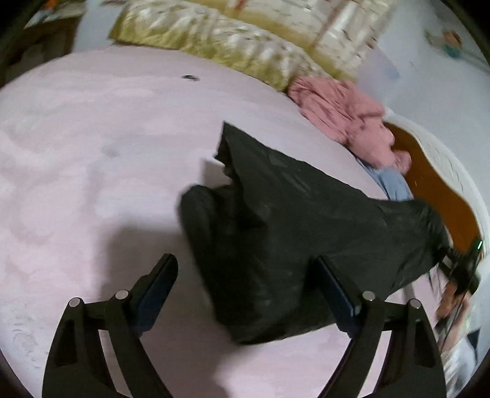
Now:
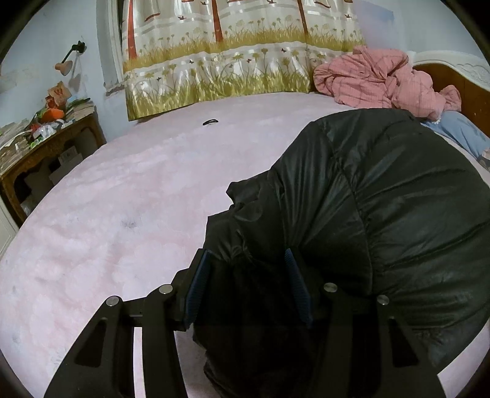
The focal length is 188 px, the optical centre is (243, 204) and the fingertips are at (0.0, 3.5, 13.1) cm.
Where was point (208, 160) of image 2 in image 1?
[191, 116]
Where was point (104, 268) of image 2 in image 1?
[83, 196]
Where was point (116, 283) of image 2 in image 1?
[99, 216]
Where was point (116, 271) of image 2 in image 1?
[98, 203]
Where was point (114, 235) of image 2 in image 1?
[95, 161]
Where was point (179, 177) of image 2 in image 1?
[162, 120]
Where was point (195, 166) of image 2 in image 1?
[179, 116]
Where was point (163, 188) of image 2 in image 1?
[146, 125]
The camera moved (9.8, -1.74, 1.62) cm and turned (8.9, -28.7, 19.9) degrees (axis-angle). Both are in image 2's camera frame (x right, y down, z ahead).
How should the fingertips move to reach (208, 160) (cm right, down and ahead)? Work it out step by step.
Same point in image 1: (191, 116)
Lens distortion: too large to triangulate
Depth by eye ~ 33.5 cm
Right of the camera ~ -6.4 cm
Down from the camera ~ -8.0 cm
From the fingertips = (right, down, depth) - fingertips = (-6.4, -8.0, 33.5) - (0.0, 3.5, 13.1) = (-6.4, -11.5, 20.4) cm
Is that point where the fingertips would close? no
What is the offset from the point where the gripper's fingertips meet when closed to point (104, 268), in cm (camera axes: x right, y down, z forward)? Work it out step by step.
Same point in image 1: (83, 196)
Lens distortion: too large to triangulate
Depth by eye ~ 16.3 cm
Right of the camera ~ -15.8 cm
Down from the camera ~ 7.4 cm
From the fingertips = (right, down, depth) - fingertips = (-15.8, 7.4, 16.3) - (0.0, 3.5, 13.1) = (-15.8, 3.9, 3.2) cm
Is that point where the fingertips would close? no
